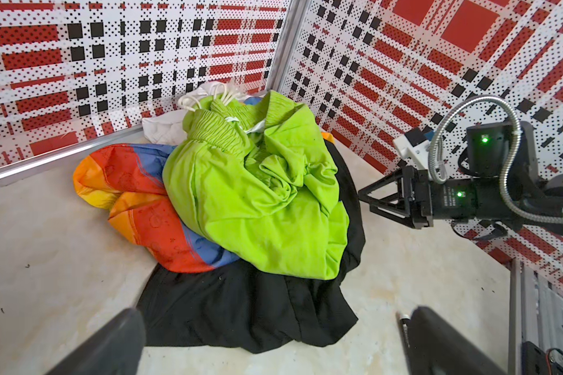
[request] How wide should I open the fingers to get around the lime-green garment, in cm?
[reply] 25.9
[request] What's the z-distance of the lime-green garment from the camera, in cm?
[reply] 33.9
[request] Depth estimate for the cloth seen at x=117, y=177, please. (in cm)
[reply] 37.9
